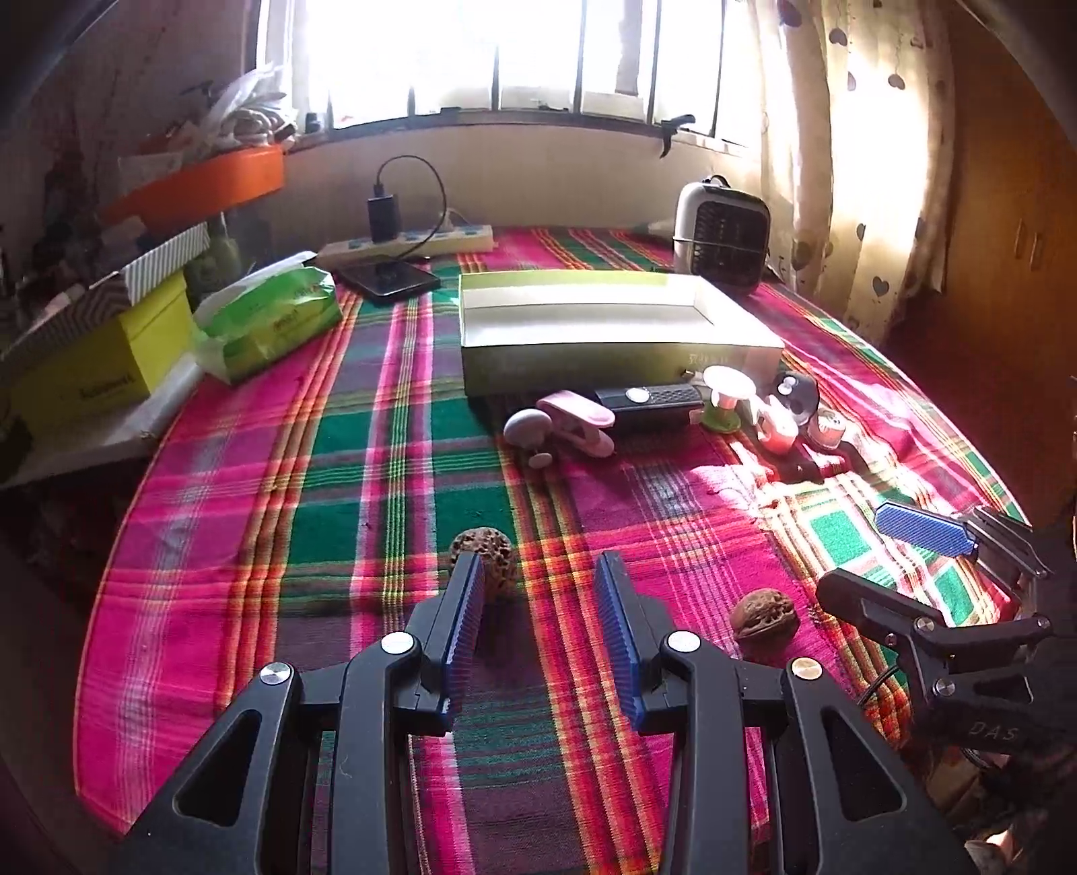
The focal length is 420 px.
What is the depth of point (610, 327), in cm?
34.5
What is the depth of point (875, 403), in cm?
29.5
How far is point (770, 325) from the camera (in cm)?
39.2
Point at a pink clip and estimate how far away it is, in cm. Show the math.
Position in the image: (581, 421)
Opposite edges: (540, 399), (612, 439)
Size in pixels = √((612 − 540)² + (439 − 399)²) = 82 px
True size ≈ 4.6 cm
Distance = focal length × true size ÷ size in pixels = 420 × 4.6 ÷ 82 = 23.6 cm
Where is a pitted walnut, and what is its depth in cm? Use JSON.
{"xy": [765, 621], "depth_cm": 13.3}
